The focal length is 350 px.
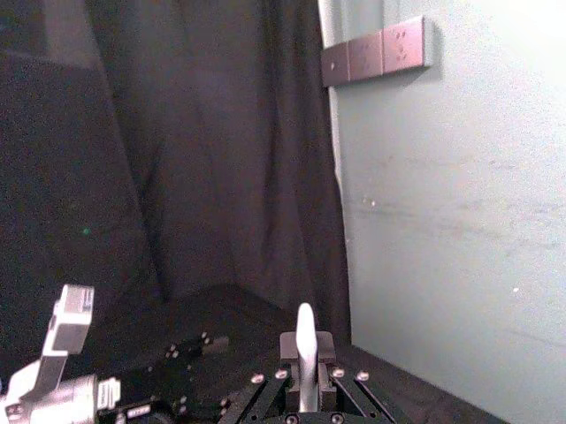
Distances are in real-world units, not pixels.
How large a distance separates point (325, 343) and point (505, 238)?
651 millimetres

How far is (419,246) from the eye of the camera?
2.619ft

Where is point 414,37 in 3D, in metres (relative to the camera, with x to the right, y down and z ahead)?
(0.251, -0.334, 0.658)

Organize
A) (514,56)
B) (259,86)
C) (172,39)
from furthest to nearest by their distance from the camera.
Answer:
(259,86)
(172,39)
(514,56)

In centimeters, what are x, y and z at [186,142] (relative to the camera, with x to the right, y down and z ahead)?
(-21.9, -15.9, 79.1)

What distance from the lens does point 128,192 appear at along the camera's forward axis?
744 mm

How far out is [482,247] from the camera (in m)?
0.694

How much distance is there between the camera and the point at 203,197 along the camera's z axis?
33.12 inches

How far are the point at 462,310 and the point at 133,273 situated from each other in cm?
73.5

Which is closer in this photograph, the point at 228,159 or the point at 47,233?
the point at 47,233

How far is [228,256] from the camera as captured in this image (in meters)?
0.911

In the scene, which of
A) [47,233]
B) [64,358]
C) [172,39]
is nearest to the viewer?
[64,358]

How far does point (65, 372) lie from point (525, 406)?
90.4 cm

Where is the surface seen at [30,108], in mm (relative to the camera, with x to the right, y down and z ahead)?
(-461, -191, 631)

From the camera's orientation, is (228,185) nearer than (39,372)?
No

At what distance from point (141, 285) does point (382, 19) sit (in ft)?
2.602

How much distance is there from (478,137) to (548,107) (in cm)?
11.3

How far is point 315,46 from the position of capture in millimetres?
830

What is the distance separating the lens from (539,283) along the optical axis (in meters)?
0.633

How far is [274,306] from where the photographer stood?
770 millimetres

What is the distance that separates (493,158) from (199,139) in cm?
61.0

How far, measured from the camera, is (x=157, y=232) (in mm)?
801

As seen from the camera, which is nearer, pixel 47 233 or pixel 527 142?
pixel 527 142
